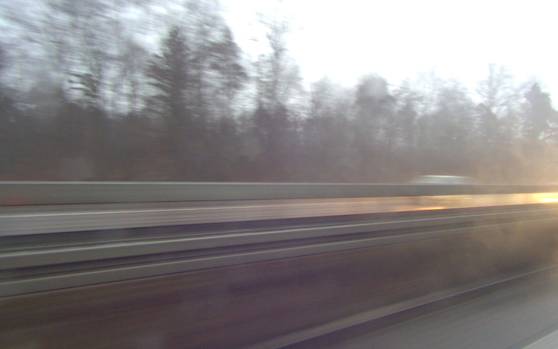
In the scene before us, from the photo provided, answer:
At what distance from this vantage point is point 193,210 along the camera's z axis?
11.0ft

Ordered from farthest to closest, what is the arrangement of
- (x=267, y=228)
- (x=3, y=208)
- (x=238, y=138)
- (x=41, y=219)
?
1. (x=238, y=138)
2. (x=267, y=228)
3. (x=41, y=219)
4. (x=3, y=208)

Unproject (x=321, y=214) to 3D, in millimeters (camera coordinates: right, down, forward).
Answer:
(589, 540, 4336)

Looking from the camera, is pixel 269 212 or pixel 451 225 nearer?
pixel 269 212

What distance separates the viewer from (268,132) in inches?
1708

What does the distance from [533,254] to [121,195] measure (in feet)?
19.3

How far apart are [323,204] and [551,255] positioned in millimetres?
4031

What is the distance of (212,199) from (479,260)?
3756 millimetres

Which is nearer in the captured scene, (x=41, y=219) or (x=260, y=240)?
(x=41, y=219)

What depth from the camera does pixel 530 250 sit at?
4.81 m

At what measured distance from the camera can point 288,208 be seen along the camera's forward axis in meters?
3.97

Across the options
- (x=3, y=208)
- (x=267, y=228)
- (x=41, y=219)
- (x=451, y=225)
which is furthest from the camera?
(x=451, y=225)

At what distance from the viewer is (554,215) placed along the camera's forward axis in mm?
7139

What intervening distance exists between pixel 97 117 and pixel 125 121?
2974mm

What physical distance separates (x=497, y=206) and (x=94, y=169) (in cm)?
810

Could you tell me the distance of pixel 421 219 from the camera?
4713 millimetres

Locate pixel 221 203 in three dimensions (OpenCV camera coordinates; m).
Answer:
(-0.62, 0.30, 3.47)

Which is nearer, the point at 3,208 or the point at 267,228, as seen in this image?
the point at 3,208

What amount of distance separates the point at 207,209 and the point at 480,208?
6071 millimetres

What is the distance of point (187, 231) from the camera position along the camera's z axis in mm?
3808

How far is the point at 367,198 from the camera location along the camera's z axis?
4.59m

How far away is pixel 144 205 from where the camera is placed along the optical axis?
10.00 feet

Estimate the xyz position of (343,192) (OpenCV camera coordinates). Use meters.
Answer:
(0.87, 0.23, 4.19)
